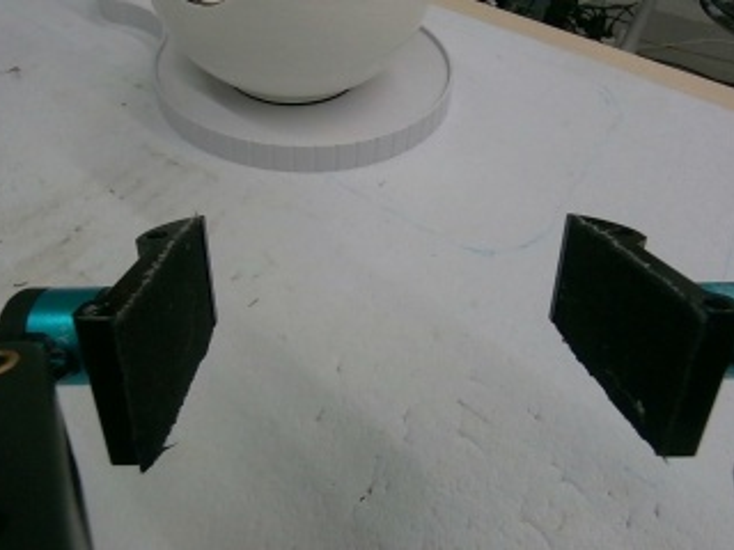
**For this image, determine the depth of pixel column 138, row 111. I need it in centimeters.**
26.0

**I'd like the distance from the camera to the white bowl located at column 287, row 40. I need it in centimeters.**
19.9

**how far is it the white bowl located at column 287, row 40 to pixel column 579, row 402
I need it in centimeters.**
17.5

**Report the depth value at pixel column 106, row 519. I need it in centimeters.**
13.8

